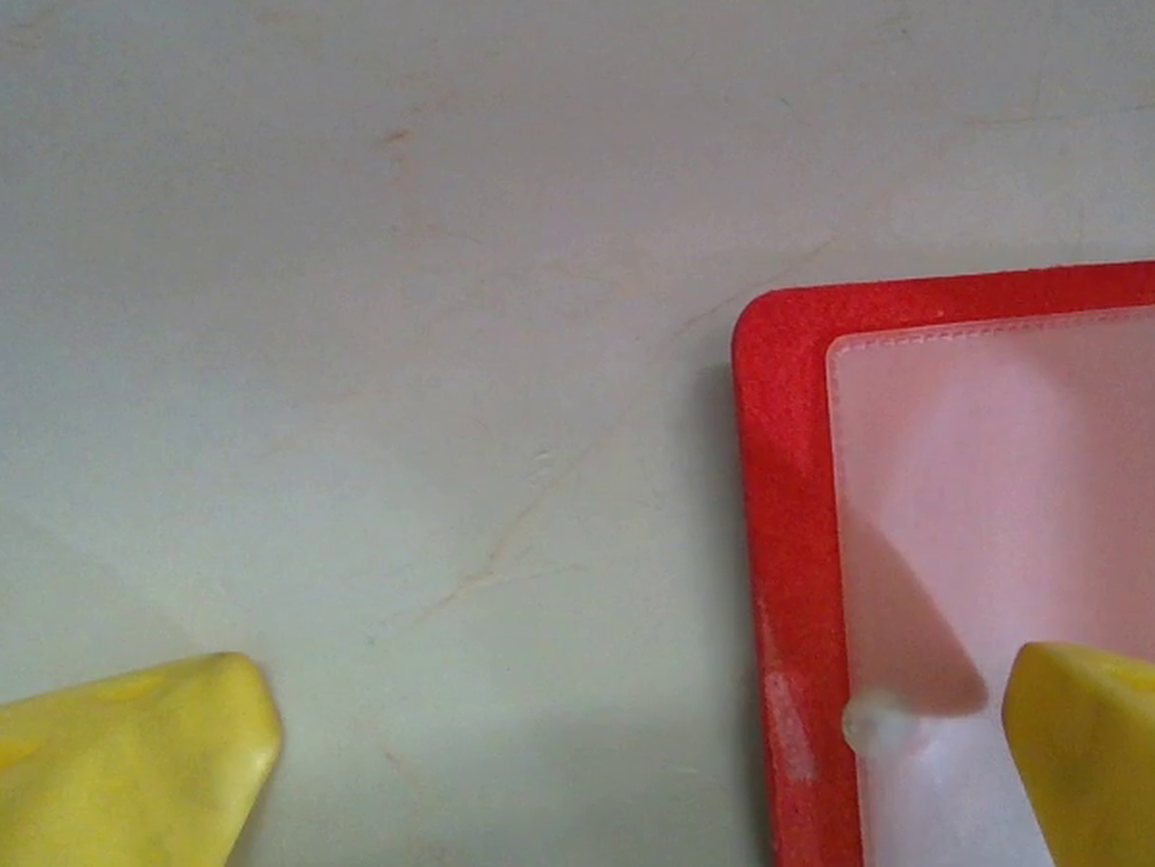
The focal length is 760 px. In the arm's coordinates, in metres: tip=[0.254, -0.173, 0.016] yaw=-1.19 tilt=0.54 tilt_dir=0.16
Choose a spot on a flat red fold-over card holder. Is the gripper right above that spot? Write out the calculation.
Flat red fold-over card holder: pixel (785, 520)
Going straight down, the gripper lands at: (622, 679)
Offset right in the image ≈ 0.018 m
Offset up in the image ≈ 0.021 m
Image right, in the arm's axes = (cos(yaw), sin(yaw)) = (cos(-1.19), sin(-1.19)) = (0.372, -0.928)
Image up, in the arm's axes = (-sin(yaw), cos(yaw)) = (0.928, 0.372)
Move = offset right * image right + offset up * image up = 0.018 * (0.372, -0.928) + 0.021 * (0.928, 0.372) = (0.026, -0.009) m
Goal = tip + move = (0.254, -0.173) + (0.026, -0.009) = (0.280, -0.182) m
Length of the move = sqrt(0.026^2 + (-0.009)^2) = 0.028 m
Lined up (within 0.02 m)? 0.028 >= 0.02, so no
